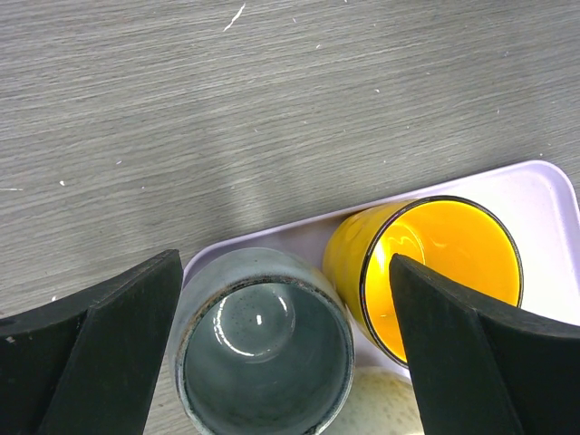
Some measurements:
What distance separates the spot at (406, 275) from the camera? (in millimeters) 128 millimeters, roughly.
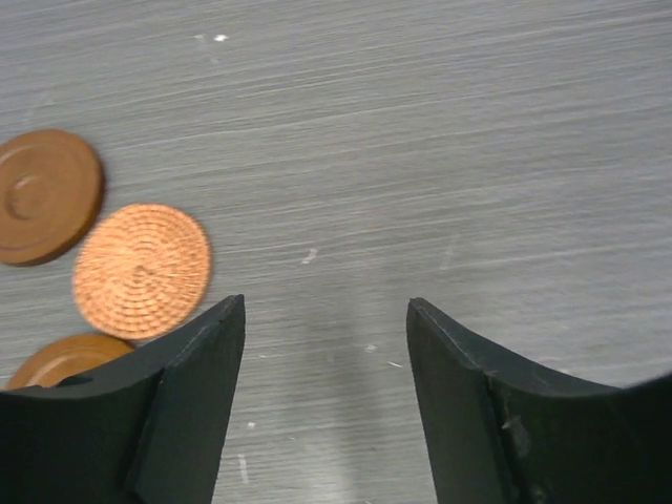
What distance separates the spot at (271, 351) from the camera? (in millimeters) 263 millimeters, roughly.
